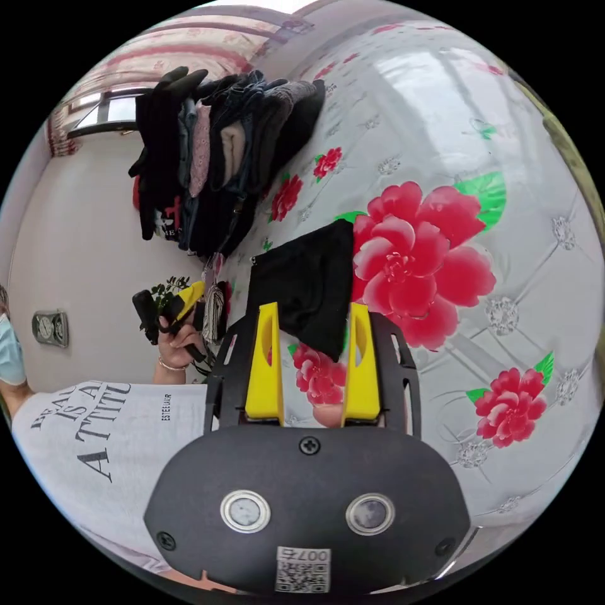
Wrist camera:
Can you tell if the spot at pixel column 416, row 166 is closer to the camera than the spot at pixel column 298, row 190?
=> Yes.
Can you tell if the spot at pixel column 315, row 241 is closer to the camera than the spot at pixel column 288, row 358?
=> Yes.
Can you tell if the spot at pixel column 293, row 154 is closer to the camera than the spot at pixel column 414, row 188?
=> No.
I need the actual distance from the spot at pixel column 315, row 241 to the spot at pixel column 319, row 293, not the on-screen one. I need it in inches. Digits only.
=> 3.4
